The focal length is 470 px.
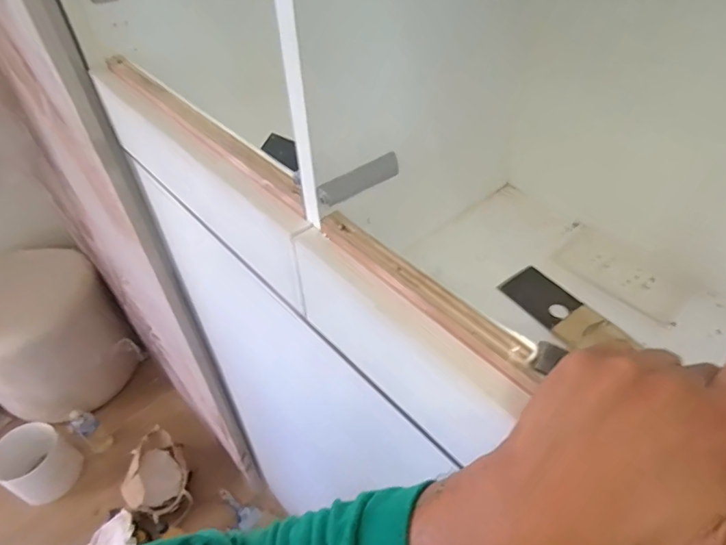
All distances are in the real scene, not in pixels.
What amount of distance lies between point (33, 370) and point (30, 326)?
20.2cm

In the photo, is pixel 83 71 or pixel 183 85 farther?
pixel 183 85

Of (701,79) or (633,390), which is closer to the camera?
(633,390)

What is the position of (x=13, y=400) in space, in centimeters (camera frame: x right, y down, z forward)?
(-115.8, 42.5, 165.6)

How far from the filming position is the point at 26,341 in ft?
4.891

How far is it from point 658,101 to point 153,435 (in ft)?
5.031

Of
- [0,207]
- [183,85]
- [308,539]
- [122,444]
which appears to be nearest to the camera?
[308,539]

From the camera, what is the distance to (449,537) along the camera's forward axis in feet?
0.756

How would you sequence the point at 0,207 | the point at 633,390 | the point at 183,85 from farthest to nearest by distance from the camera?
the point at 0,207 → the point at 183,85 → the point at 633,390

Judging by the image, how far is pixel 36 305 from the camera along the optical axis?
1.487 meters

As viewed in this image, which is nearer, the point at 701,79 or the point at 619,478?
the point at 619,478

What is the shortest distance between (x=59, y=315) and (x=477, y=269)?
1457mm

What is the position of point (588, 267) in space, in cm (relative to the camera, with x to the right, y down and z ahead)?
(23.1, -0.5, 46.4)

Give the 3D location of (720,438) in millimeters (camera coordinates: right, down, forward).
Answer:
(158, 73, 196)

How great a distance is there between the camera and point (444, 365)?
0.301 metres

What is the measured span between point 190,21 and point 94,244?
2.242 feet

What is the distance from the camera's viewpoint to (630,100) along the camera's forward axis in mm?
454

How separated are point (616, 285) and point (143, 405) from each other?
5.480ft

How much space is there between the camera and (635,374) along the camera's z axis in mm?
221

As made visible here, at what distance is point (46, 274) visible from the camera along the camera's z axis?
4.678 feet

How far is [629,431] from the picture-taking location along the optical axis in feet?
0.690

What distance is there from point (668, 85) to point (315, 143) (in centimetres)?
34.0

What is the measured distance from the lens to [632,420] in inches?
8.34
